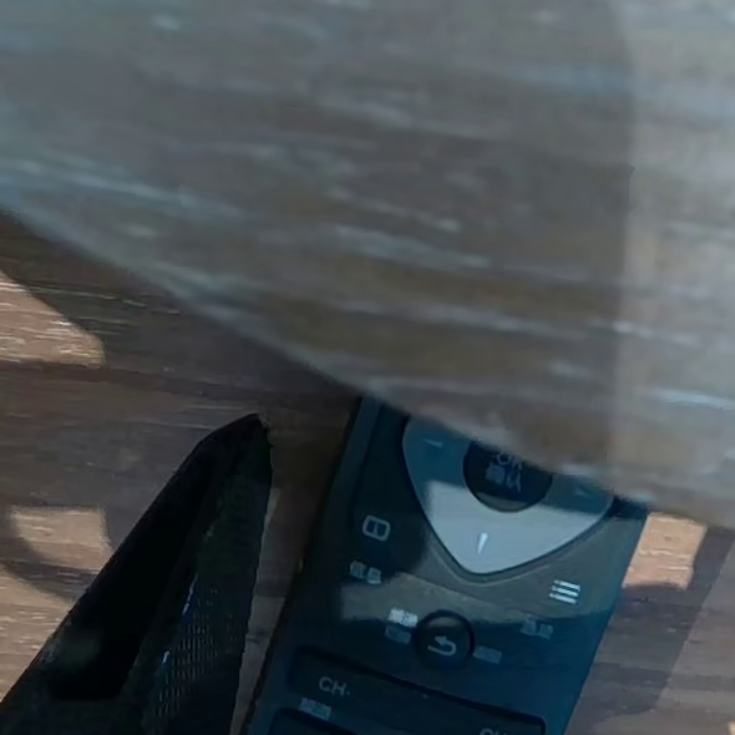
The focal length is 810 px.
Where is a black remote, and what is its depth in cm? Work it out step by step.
Location: (460, 577)
Endpoints: (282, 620), (566, 724)
Size in the image = √((566 − 282)² + (724 − 620)²) = 302 px
Physical size ≈ 4.7 cm
Depth = focal length × physical size / size in the image = 810 × 4.7 / 302 = 12.6 cm
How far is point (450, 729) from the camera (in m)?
0.124
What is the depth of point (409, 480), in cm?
12.0
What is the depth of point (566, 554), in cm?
12.0
